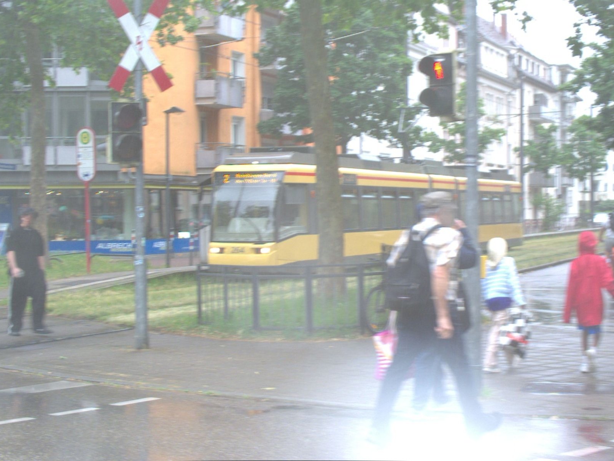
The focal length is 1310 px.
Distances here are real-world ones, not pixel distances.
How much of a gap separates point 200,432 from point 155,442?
1.50 ft

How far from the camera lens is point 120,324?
20790 mm

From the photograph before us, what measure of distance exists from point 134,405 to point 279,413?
1.42 m

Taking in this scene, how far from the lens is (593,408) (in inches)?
438

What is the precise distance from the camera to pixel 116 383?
42.9ft

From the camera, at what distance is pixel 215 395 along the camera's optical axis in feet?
39.2

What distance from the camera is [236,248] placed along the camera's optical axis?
32.3 m

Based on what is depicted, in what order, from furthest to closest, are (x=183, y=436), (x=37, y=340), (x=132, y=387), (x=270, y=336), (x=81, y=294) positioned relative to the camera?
(x=81, y=294) > (x=37, y=340) > (x=270, y=336) > (x=132, y=387) > (x=183, y=436)

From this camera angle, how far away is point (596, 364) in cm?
1301

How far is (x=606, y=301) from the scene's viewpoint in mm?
12938

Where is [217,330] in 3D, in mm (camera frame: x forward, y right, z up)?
(18423, -1262, -1398)

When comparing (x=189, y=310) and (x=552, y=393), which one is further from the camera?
(x=189, y=310)

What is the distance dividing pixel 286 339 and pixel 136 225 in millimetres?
31088

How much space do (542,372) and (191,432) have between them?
4843mm

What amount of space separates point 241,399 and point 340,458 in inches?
132

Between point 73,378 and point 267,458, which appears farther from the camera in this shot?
point 73,378

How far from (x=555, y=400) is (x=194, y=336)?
7.81 meters

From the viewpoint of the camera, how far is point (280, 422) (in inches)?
404

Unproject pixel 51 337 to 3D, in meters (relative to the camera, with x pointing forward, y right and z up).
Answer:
(18.68, -3.65, -1.51)

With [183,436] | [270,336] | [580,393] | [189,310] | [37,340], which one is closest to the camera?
[183,436]

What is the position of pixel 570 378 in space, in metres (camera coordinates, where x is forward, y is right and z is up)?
(13.14, 2.62, -1.46)

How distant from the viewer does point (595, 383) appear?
12711 mm

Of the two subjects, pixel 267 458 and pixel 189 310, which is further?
pixel 189 310
